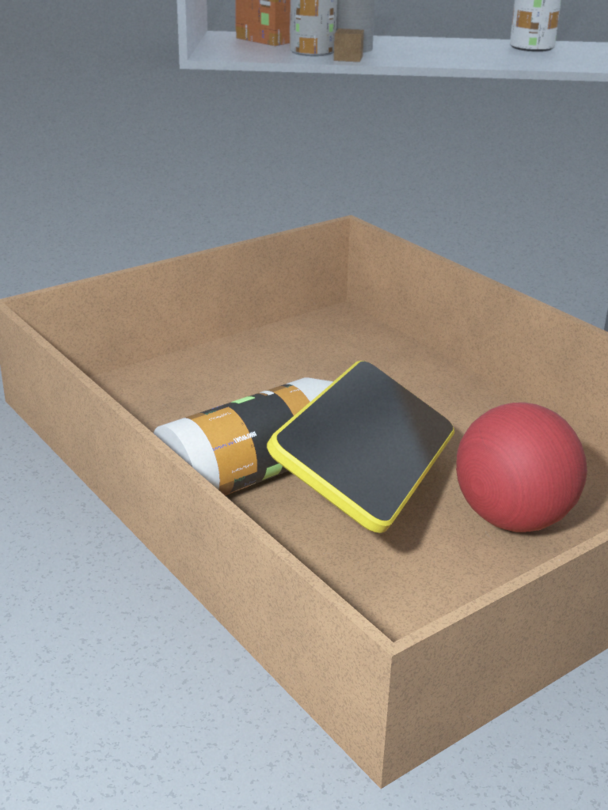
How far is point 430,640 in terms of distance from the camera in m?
0.414

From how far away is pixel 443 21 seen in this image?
6.627 feet

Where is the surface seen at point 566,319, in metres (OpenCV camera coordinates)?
(0.170, -0.055, 0.675)

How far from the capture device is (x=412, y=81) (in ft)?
5.176

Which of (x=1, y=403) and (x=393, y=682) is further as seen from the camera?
(x=1, y=403)

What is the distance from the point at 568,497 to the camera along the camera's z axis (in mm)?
560

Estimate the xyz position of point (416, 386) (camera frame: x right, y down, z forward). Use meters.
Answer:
(0.080, -0.013, 0.740)

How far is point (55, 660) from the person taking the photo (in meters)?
0.502

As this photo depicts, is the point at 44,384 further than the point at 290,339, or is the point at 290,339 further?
the point at 290,339

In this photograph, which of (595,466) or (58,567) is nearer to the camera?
(58,567)

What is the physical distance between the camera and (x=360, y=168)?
1.193 metres

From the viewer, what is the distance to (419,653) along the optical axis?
41.4 cm

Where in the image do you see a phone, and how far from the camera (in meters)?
(363, 444), 0.571 meters

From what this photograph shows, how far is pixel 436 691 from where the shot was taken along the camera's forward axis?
1.424 feet

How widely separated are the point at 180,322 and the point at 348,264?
15.8 centimetres

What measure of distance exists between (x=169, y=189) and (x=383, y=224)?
242 millimetres

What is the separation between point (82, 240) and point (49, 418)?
14.65 inches

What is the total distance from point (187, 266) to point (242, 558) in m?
0.324
